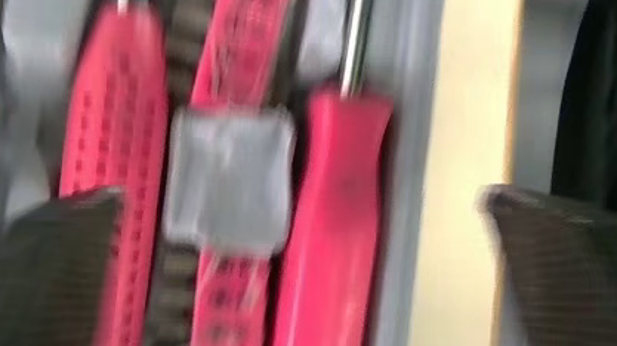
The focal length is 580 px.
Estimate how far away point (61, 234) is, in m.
0.075
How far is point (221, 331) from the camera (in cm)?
13.1
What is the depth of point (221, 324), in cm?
13.1
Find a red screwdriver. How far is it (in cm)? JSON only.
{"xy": [326, 283], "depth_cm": 12.9}
